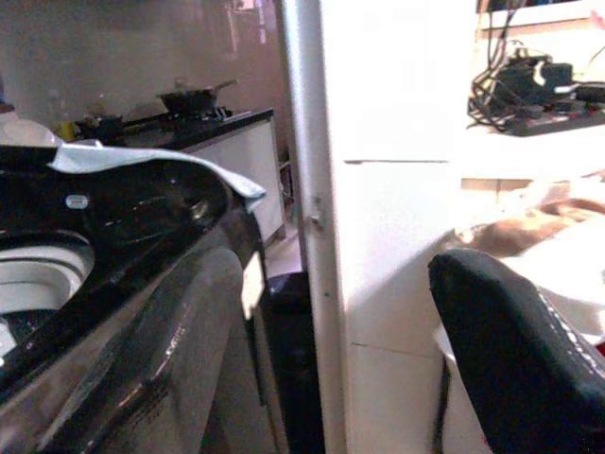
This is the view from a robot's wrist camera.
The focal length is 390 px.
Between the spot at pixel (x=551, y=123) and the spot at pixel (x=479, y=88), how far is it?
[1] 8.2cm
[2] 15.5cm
2
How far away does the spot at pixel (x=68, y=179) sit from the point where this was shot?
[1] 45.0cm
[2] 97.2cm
1
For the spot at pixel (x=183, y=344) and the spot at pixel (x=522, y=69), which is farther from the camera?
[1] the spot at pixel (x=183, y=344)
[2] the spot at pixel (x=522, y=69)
2
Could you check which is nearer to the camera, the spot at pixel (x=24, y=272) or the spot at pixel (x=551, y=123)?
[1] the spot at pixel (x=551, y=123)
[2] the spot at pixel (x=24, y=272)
2
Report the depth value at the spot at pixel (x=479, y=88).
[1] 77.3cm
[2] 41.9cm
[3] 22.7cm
1
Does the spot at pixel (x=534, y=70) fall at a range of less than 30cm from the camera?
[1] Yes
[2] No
2
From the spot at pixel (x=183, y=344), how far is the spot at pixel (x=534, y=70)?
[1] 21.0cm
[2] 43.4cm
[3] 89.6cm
3
